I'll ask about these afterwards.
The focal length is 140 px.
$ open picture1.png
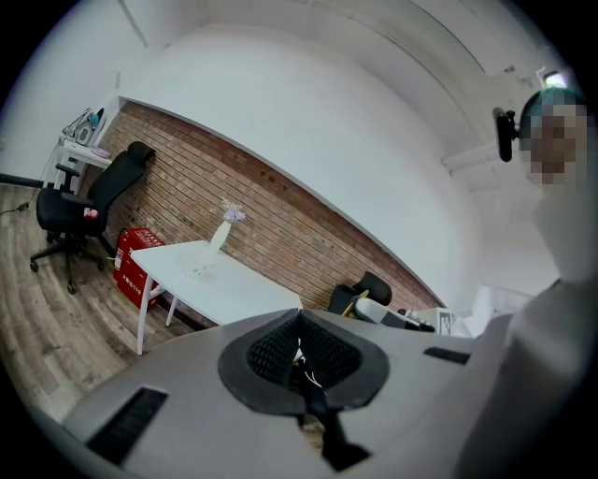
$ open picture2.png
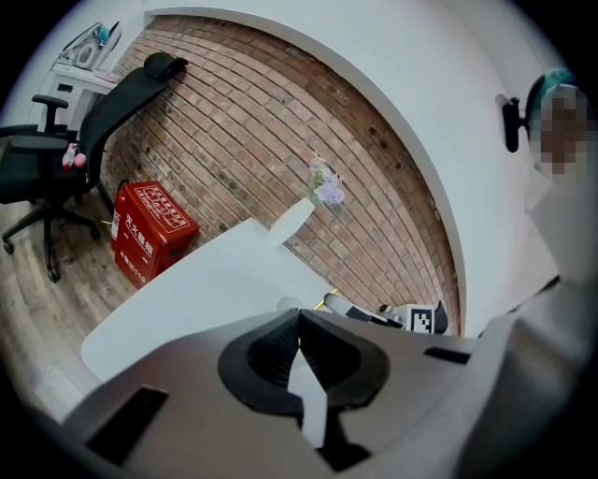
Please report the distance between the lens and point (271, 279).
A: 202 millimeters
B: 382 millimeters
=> B
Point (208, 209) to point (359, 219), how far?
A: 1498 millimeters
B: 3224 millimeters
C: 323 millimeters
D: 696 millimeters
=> D
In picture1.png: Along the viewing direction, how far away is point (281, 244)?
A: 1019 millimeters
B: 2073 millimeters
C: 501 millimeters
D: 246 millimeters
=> A
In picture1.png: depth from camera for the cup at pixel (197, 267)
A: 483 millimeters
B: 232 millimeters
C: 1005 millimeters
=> A
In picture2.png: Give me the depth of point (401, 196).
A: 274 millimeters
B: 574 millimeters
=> B
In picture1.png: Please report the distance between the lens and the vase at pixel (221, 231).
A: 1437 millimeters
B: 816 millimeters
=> B
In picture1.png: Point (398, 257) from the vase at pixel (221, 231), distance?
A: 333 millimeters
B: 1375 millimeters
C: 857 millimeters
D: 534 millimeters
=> B
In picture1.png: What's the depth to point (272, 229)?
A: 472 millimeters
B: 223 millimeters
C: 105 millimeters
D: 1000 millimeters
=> D
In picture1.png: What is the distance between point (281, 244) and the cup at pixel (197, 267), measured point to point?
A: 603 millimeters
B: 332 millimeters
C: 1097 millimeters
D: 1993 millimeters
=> A
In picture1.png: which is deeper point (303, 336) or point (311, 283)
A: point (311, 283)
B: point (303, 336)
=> A
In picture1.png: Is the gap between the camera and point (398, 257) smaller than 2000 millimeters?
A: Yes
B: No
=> A
